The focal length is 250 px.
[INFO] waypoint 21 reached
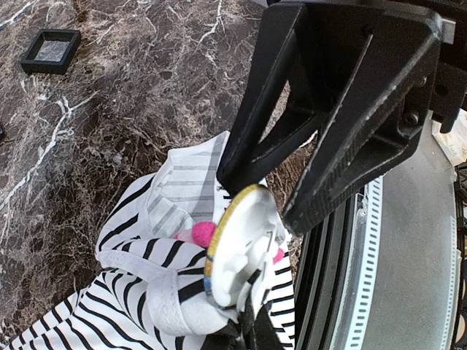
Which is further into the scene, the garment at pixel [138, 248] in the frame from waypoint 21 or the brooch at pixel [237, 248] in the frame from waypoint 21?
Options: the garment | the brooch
the garment
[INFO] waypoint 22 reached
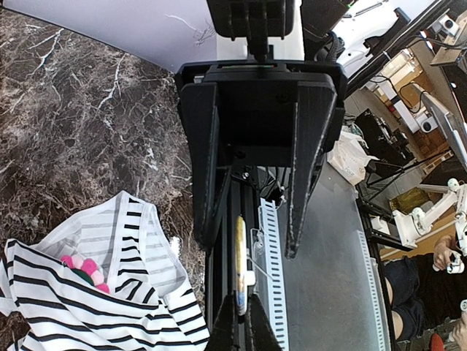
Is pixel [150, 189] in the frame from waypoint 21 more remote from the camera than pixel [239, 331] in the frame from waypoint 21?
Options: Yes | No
Yes
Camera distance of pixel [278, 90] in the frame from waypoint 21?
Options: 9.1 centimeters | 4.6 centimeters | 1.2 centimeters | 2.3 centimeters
9.1 centimeters
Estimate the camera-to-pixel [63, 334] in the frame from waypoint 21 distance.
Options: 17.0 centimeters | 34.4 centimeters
17.0 centimeters
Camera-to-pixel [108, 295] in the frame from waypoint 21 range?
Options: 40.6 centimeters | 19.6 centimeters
19.6 centimeters
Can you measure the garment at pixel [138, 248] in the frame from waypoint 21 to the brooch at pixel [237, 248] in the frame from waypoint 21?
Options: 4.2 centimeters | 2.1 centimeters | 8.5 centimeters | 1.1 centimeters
8.5 centimeters
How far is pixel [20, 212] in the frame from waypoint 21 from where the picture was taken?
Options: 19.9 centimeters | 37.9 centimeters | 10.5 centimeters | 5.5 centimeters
19.9 centimeters
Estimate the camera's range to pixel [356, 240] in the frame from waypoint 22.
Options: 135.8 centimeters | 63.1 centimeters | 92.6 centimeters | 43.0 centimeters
63.1 centimeters
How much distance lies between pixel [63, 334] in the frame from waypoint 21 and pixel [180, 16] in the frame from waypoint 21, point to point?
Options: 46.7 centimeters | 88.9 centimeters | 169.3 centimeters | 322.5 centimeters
46.7 centimeters
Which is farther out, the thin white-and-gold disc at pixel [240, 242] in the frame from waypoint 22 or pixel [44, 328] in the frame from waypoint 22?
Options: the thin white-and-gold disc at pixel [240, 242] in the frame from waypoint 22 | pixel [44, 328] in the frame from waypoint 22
pixel [44, 328] in the frame from waypoint 22
